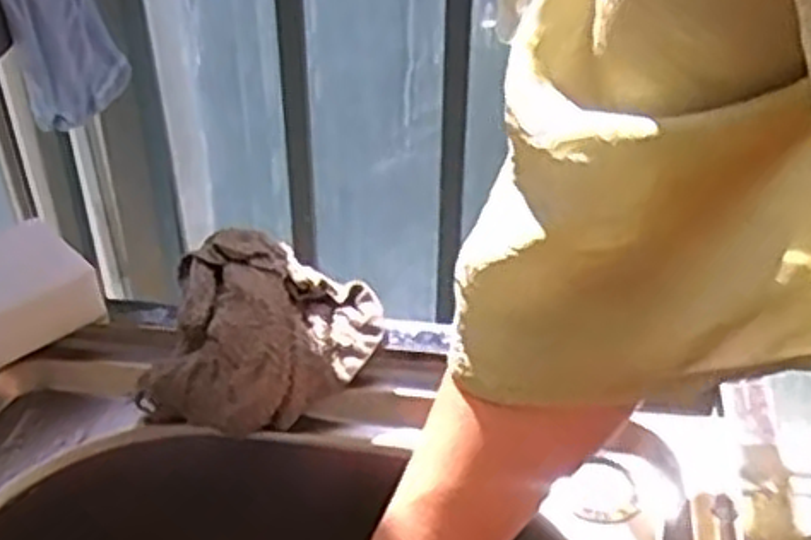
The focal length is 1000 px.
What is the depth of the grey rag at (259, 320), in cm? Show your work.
Opposite edges: (138, 405), (376, 295)
Real span ≈ 13.3 cm
Span in pixels = √((376 − 138)² + (405 − 295)²) = 262 px
Distance from the camera = focal length × real span / span in pixels = 1000 × 13.3 / 262 = 50.8 cm
